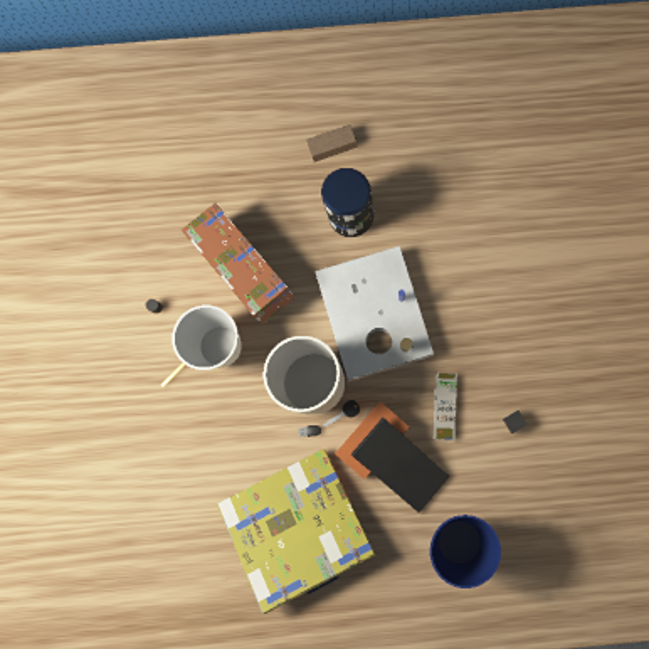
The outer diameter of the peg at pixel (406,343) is 0.7 inches.
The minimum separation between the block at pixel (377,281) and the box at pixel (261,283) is 1.5 inches.
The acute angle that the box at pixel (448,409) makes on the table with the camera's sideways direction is 86 deg.
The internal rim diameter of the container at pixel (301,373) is 3.5 inches.
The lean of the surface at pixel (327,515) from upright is 77 deg.
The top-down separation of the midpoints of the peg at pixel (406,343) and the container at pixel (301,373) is 5.5 inches.
